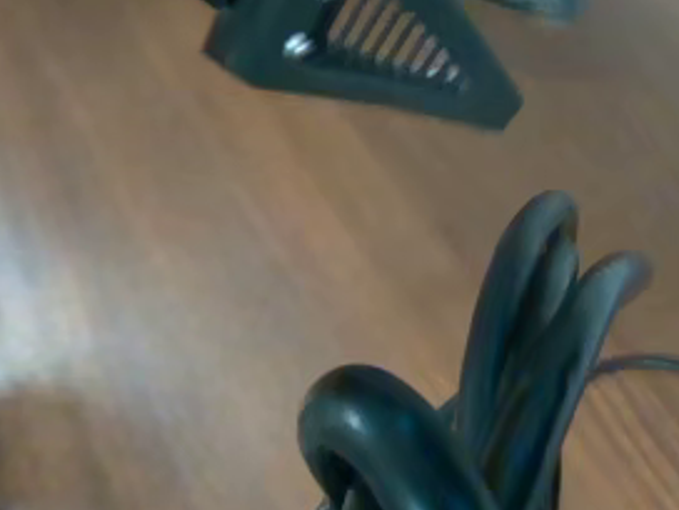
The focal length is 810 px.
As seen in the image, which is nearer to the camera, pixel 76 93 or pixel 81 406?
pixel 81 406

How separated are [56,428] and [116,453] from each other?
1.72 inches

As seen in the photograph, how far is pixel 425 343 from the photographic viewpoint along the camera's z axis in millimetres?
501

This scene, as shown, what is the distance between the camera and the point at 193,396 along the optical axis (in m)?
0.51

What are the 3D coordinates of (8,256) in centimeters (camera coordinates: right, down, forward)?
(-22.6, 0.0, 60.0)

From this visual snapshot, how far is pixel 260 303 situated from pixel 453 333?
0.13m

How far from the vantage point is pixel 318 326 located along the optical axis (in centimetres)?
52.2

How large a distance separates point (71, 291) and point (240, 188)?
131 millimetres

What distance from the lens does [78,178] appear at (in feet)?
2.07

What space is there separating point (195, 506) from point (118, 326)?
13.6 centimetres

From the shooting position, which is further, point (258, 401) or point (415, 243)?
point (415, 243)

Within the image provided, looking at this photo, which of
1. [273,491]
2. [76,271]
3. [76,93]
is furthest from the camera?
[76,93]

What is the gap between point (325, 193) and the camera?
1.904ft

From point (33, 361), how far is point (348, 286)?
0.666ft

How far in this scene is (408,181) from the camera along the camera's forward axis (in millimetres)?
575

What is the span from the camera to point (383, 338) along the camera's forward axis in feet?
1.67

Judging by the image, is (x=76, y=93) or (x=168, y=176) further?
(x=76, y=93)

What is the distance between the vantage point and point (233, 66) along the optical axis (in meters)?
0.23

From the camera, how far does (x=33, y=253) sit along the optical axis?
1.960ft

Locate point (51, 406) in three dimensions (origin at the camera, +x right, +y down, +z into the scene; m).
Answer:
(-0.172, 0.091, 0.527)

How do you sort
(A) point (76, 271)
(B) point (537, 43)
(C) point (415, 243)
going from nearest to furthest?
(C) point (415, 243)
(A) point (76, 271)
(B) point (537, 43)

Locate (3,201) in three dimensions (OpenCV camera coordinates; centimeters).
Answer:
(-24.1, -4.0, 63.0)

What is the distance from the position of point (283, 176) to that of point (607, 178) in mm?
232
